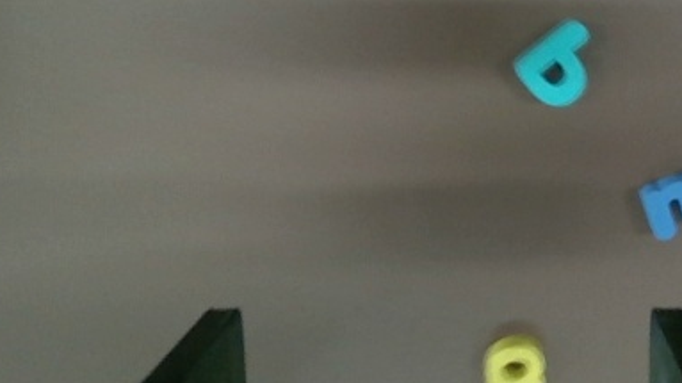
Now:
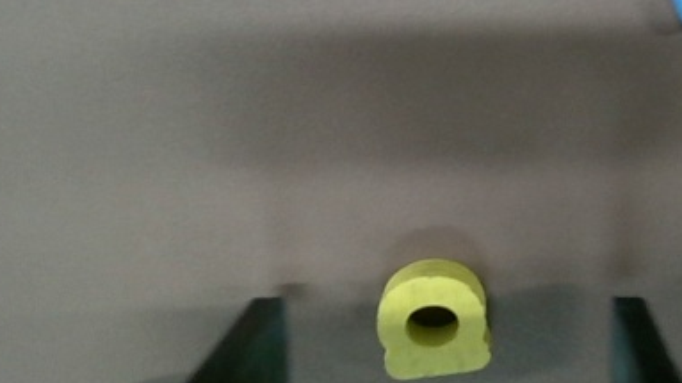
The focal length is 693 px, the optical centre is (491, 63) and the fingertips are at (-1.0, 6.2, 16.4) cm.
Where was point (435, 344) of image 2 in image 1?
[515, 379]
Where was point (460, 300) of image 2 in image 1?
[528, 358]
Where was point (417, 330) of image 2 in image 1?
[505, 372]
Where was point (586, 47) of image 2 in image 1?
[602, 241]
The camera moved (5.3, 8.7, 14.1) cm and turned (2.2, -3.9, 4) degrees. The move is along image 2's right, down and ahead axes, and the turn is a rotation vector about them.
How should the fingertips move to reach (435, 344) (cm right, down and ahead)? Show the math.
Same point in image 1: (515, 379)
Lens distortion: small
Corrected for the turn = (515, 379) rotated by (-2.2, 3.9, -4) degrees = (587, 409)
Parallax in x = 587 - 435 = 152 px
Pixels from centre = 587 - 491 = 96 px
Depth = (focal length · move right - pixels from centre · move ahead) / parallax = (693 · 5.3 - 96 · 14.1) / 152 = (3672.9 - 1353.6) / 152 = 2319.3 / 152 = 15.3 cm
Right of the camera = (x - centre x) · depth / focal length = (435 - 491) · 15.3 / 693 = -1.2 cm
Down from the camera = (y - centre y) · depth / focal length = (344 - 63) · 15.3 / 693 = 6.2 cm
Offset = (right, down, depth) - fingertips = (-1.2, 6.2, 15.3) - (-1.0, 6.2, 16.4) = (-0.2, 0.0, -1.1) cm
Between the fingers? yes
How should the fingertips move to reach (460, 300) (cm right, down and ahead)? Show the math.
Same point in image 1: (528, 358)
Lens distortion: small
Corrected for the turn = (528, 358) rotated by (-2.2, 3.9, -4) degrees = (599, 387)
Parallax in x = 599 - 460 = 139 px
Pixels from centre = 599 - 491 = 108 px
Depth = (focal length · move right - pixels from centre · move ahead) / parallax = (693 · 5.3 - 108 · 14.1) / 139 = (3672.9 - 1522.8) / 139 = 2150.1 / 139 = 15.5 cm
Right of the camera = (x - centre x) · depth / focal length = (460 - 491) · 15.5 / 693 = -0.7 cm
Down from the camera = (y - centre y) · depth / focal length = (300 - 63) · 15.5 / 693 = 5.3 cm
Offset = (right, down, depth) - fingertips = (-0.7, 5.3, 15.5) - (-1.0, 6.2, 16.4) = (0.3, -0.9, -0.9) cm
Between the fingers? yes
